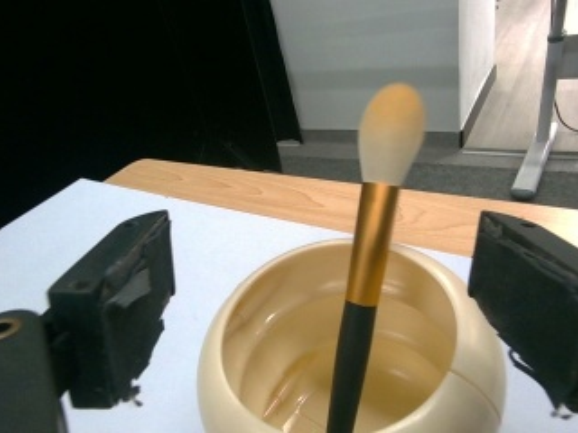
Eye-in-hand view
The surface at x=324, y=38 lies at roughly 63.3 inches from the camera.
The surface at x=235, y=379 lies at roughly 5.6 inches from the camera.
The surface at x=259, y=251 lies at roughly 13.0 inches from the camera.
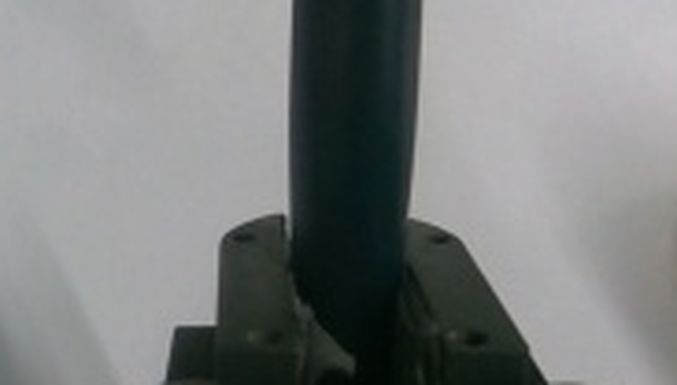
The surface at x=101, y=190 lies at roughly 6.3 inches from the camera.
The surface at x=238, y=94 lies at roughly 7.5 inches from the camera.
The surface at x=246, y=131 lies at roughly 7.3 inches from the camera.
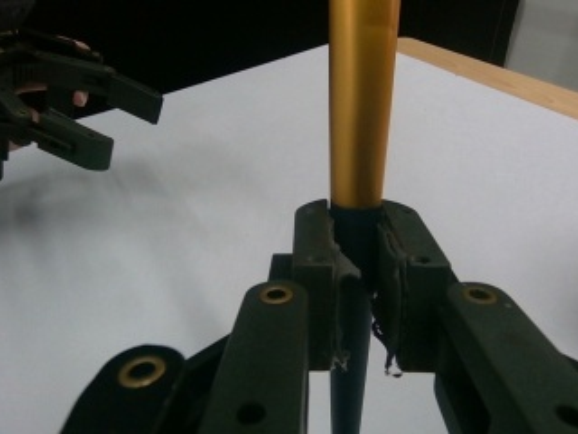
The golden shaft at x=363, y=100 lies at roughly 2.9 inches from the camera.
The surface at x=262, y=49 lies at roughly 39.9 inches from the camera.
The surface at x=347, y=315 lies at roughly 3.6 inches from the camera.
